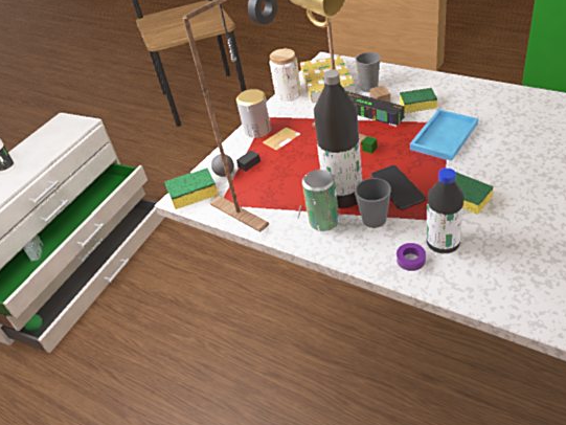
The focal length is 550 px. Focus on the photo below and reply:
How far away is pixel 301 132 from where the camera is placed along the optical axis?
1.441 m

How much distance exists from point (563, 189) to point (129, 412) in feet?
4.600

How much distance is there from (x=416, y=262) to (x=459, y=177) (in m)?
0.256

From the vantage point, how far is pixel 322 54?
1747mm

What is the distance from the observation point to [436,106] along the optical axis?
142.8 cm

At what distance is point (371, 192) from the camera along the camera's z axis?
114.9 centimetres

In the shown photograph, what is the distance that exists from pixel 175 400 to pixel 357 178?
101.0 cm

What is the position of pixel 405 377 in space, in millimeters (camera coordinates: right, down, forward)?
(377, 506, 1681)

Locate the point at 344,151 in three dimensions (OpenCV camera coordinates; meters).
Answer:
(0.126, -0.124, 1.097)

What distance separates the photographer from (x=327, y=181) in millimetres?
1088

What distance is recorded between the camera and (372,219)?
3.683 ft

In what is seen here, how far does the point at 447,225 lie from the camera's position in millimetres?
1010

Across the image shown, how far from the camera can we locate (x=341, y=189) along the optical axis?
45.89 inches

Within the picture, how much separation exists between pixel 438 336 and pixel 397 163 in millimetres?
742

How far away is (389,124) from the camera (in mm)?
1408

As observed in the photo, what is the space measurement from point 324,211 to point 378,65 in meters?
0.576

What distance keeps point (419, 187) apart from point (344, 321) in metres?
0.782

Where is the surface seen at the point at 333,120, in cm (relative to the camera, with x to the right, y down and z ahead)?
(9.8, -17.7, 104.7)

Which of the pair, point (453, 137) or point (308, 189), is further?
point (453, 137)
